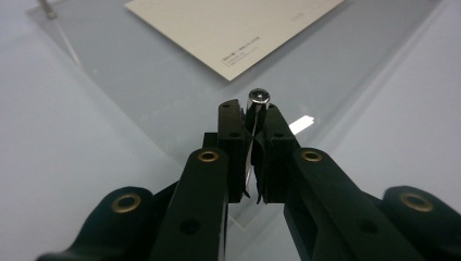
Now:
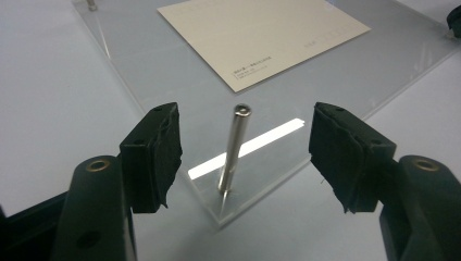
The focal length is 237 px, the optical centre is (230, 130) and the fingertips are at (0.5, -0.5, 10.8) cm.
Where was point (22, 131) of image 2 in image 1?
out of view
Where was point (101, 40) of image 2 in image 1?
[68, 50]
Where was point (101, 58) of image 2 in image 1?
[71, 69]
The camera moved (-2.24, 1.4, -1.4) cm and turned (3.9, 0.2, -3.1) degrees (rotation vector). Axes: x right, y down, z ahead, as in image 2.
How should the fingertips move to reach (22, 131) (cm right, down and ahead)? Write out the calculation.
Same point in image 1: out of view, so can't triangulate
Depth by eye ≈ 16.8 cm
Right of the camera ≈ -15.0 cm
Down from the camera ≈ 0.0 cm
From the fingertips = (right, down, depth) − fingertips = (-15.0, 0.0, 16.8) − (0.5, -0.5, 10.8) = (-15.5, 0.5, 6.0) cm
Would the fingertips close on that exact spot? no
